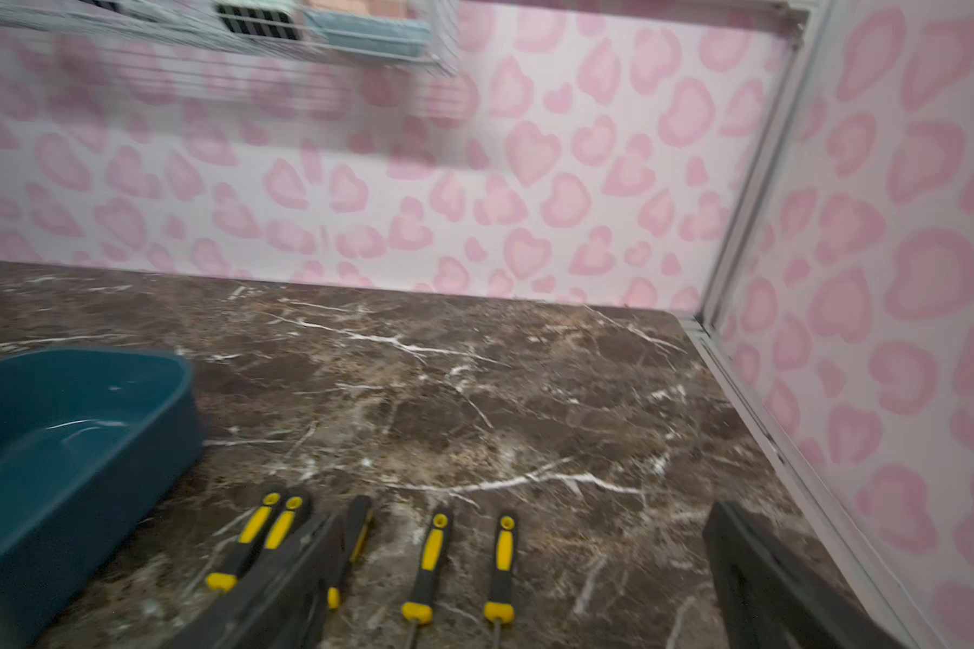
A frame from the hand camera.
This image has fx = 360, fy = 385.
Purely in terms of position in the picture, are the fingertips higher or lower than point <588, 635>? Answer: higher
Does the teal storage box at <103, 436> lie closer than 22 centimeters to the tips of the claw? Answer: no
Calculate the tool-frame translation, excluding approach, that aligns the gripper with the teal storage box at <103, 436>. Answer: 34.3 centimeters left and 11.9 centimeters down
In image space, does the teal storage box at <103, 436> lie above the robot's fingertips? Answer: yes
